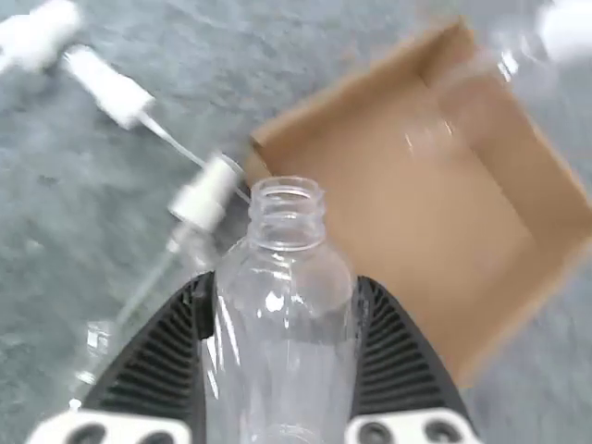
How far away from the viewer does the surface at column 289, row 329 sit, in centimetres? 11.9 cm
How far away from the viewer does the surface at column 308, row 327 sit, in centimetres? 12.0 cm
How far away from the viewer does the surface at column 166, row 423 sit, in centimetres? 7.7 cm
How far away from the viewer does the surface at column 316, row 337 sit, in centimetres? 12.1 cm
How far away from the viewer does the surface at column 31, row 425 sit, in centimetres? 20.0 cm
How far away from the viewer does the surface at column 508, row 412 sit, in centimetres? 26.0 cm
